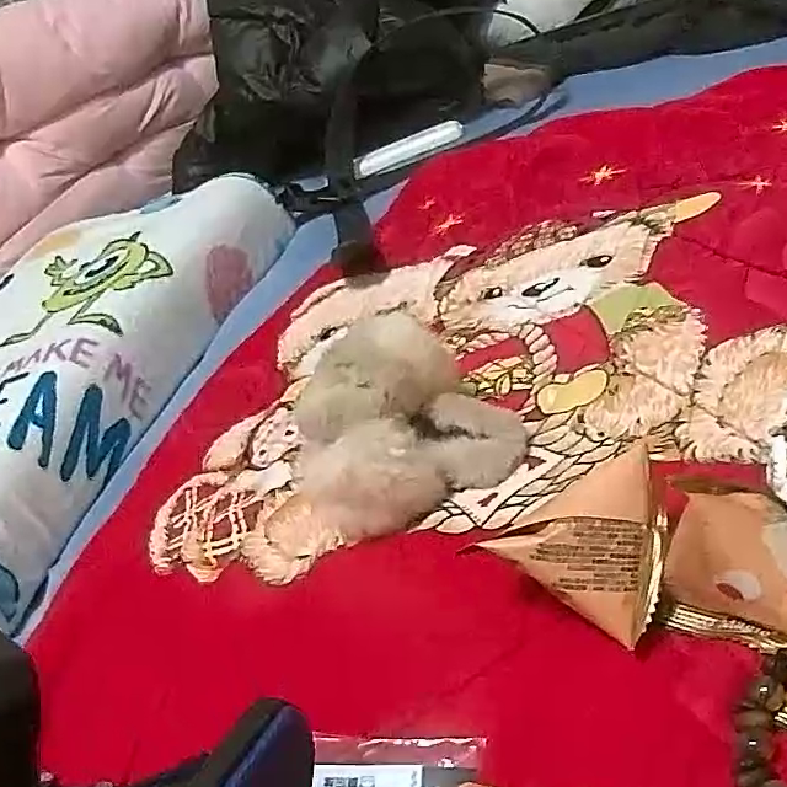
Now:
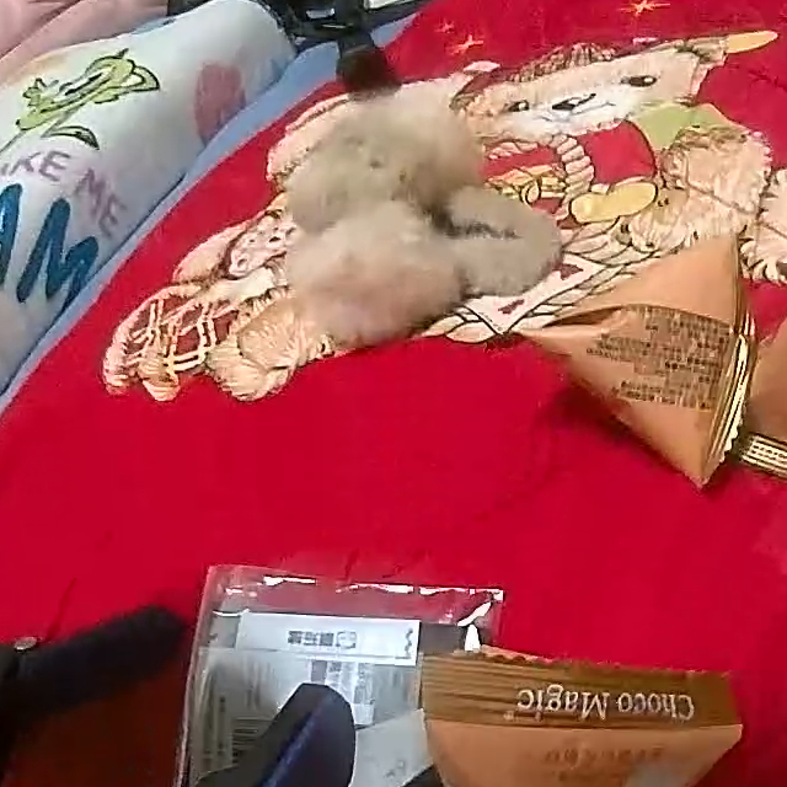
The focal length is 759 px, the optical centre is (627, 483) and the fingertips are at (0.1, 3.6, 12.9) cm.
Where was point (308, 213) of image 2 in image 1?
[311, 430]
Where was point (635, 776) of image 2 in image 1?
out of view
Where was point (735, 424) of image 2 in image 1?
[653, 602]
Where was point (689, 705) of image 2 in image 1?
out of view
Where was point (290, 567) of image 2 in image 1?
[320, 726]
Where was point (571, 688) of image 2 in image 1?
out of view
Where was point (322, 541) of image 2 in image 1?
[343, 705]
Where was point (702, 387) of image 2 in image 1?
[625, 575]
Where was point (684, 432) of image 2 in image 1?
[613, 610]
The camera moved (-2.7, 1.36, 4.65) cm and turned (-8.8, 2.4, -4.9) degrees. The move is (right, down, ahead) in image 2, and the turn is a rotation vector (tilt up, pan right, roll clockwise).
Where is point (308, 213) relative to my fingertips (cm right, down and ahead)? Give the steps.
Match in image 1: (311, 430)
Lens distortion: too large to triangulate
Depth by eye ≈ 21.8 cm
Right of the camera ≈ -10.3 cm
Down from the camera ≈ -8.7 cm
From the fingertips = (right, down, depth) - fingertips = (-10.3, -8.7, 21.8) - (0.1, 3.6, 12.9) = (-10.4, -12.3, 8.9) cm
Between the fingers? no
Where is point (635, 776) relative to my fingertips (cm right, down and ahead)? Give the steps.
Match in image 1: out of view, so can't triangulate
Depth by eye ≈ 12.1 cm
Right of the camera ≈ 0.1 cm
Down from the camera ≈ 4.9 cm
From the fingertips = (right, down, depth) - fingertips = (0.1, 4.9, 12.1) - (0.1, 3.6, 12.9) = (0.0, 1.3, -0.8) cm
Between the fingers? maybe
